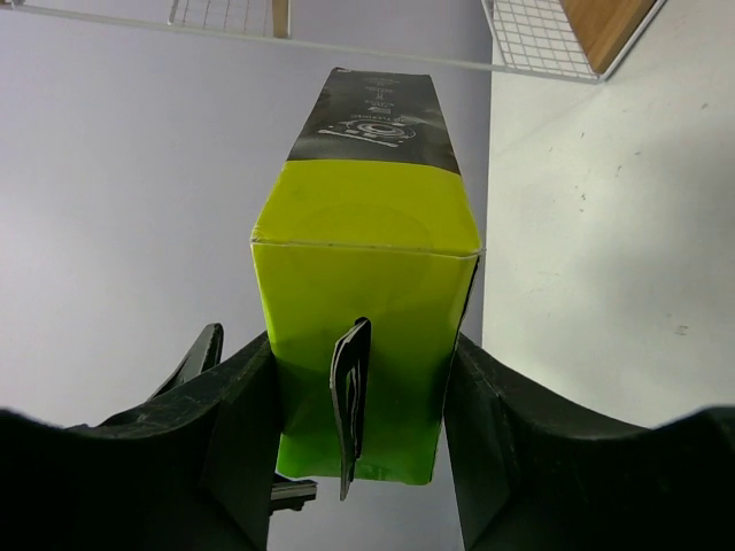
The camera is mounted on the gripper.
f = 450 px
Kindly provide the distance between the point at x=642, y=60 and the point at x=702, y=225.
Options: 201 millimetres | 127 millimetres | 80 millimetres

127 millimetres

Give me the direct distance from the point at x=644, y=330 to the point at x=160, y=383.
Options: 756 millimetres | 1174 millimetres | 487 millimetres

487 millimetres

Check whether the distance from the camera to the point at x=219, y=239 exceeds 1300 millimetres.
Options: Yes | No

No

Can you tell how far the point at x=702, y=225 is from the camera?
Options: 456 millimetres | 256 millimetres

256 millimetres

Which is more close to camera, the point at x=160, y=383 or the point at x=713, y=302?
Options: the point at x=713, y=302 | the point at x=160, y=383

the point at x=713, y=302

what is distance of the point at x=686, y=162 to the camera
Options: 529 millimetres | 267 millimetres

267 millimetres

